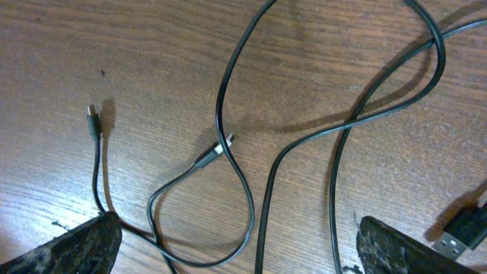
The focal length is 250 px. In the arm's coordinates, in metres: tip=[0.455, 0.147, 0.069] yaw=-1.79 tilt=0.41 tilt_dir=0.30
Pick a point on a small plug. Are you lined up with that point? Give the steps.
Small plug: pixel (92, 117)
Spot straight below the gripper: (265, 179)
Offset right in the image ≈ -0.132 m
Offset up in the image ≈ 0.042 m
Image right, in the arm's axes = (cos(yaw), sin(yaw)) = (cos(-1.79), sin(-1.79)) = (-0.217, -0.976)
Image up, in the arm's axes = (-sin(yaw), cos(yaw)) = (0.976, -0.217)
Move = offset right × image right + offset up × image up = -0.132 × (-0.217, -0.976) + 0.042 × (0.976, -0.217) = (0.070, 0.120) m
Target = tip + move = (0.455, 0.147) + (0.070, 0.120) = (0.525, 0.267) m
Distance to move = √(0.070² + 0.120²) = 0.139 m
Lined up (within 0.02 m)? 0.139 ≥ 0.02, so no
